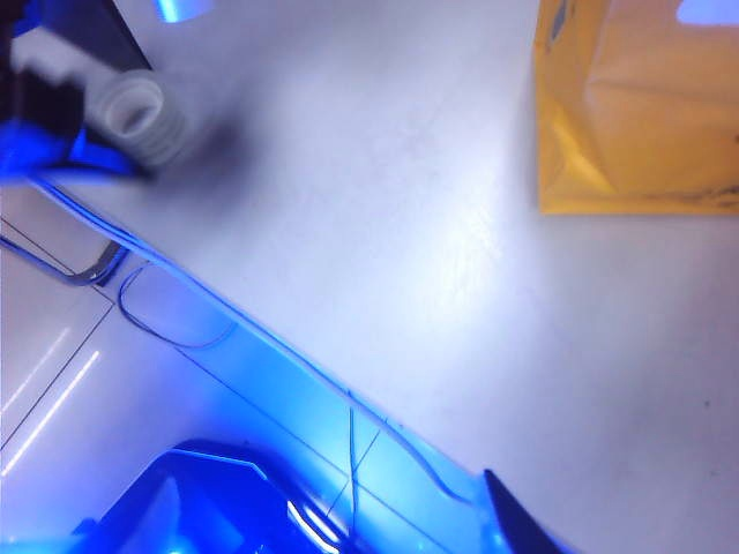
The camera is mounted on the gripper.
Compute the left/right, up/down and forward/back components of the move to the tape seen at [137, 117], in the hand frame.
Left: 11.9 centimeters, up: 0.9 centimeters, forward: 21.2 centimeters.
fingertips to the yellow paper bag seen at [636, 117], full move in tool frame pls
Right: 8.1 centimeters, up: 4.2 centimeters, forward: 9.0 centimeters.
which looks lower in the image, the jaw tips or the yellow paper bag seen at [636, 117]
The jaw tips.
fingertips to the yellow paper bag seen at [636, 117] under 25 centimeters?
Yes.
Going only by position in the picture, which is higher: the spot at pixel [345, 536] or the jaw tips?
The jaw tips.
